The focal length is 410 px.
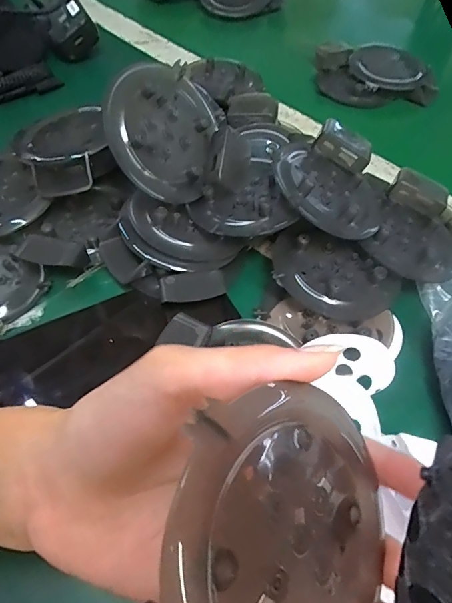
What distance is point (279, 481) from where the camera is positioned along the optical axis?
0.400 ft

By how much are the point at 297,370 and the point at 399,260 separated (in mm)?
206

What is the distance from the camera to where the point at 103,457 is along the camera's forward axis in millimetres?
134

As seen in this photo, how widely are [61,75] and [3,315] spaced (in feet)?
0.954

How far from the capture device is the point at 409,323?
29.1cm

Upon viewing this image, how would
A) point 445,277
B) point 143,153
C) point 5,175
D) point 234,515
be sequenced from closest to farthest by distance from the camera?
point 234,515 → point 143,153 → point 445,277 → point 5,175

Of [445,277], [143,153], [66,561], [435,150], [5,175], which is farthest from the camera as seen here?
[435,150]

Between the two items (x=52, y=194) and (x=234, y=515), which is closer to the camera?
(x=234, y=515)

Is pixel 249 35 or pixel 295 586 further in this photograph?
pixel 249 35

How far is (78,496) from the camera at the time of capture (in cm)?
13.8

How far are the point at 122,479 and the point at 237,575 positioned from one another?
0.158 feet

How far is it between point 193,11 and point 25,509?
619mm

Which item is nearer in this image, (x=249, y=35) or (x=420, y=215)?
(x=420, y=215)

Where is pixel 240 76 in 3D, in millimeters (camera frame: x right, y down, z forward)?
(16, -243, 447)

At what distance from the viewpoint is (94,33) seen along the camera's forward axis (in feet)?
1.440

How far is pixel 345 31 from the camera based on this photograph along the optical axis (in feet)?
2.490

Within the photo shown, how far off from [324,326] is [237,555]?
186 mm

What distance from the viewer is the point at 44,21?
1.430ft

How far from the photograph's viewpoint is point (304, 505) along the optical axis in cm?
12.6

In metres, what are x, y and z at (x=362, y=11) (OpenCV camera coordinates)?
(0.235, -0.499, 0.711)

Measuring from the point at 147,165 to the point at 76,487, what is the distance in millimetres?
201

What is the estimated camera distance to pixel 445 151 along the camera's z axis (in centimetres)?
71.8

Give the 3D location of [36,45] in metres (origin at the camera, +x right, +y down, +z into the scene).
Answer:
(-0.199, -0.268, 0.432)
